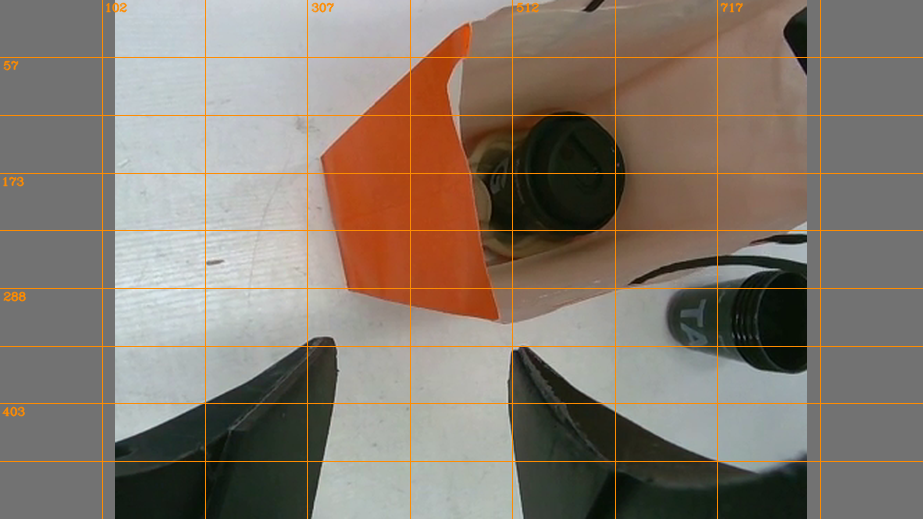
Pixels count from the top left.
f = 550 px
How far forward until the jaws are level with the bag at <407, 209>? 12.2 cm.
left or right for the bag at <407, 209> Left.
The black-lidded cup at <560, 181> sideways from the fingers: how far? 8.6 cm right.
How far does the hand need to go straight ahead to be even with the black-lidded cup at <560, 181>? 21.8 cm.
